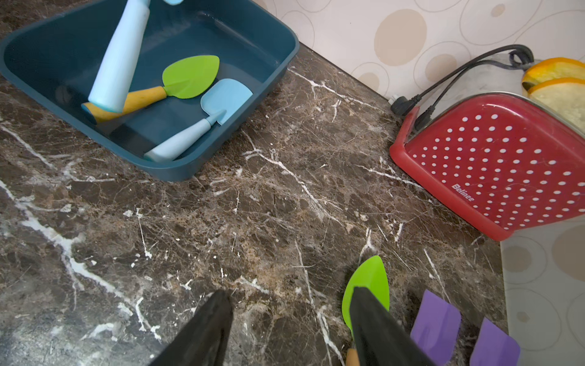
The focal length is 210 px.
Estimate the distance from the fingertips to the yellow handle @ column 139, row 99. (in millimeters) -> 337 mm
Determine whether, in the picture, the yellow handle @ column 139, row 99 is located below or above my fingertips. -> above
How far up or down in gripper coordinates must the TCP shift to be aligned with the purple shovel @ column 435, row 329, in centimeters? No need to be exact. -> 22 cm down
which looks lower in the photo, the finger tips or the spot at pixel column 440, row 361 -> the spot at pixel column 440, row 361
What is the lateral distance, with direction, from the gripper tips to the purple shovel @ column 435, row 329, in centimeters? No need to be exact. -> 21 cm to the right
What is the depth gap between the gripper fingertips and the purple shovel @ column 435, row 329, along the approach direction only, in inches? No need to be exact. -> 4 in
